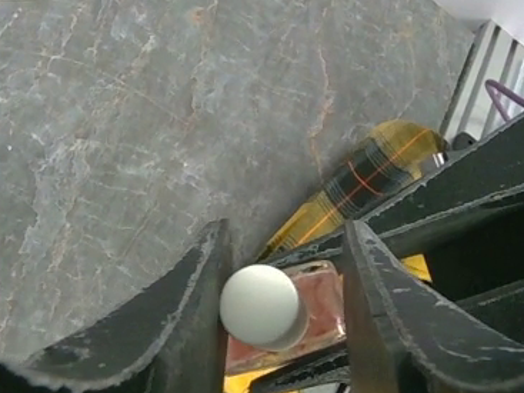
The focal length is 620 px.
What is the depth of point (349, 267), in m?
0.114
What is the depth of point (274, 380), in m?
0.163
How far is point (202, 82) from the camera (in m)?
0.537
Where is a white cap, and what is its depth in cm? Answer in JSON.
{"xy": [263, 312], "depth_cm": 11.8}
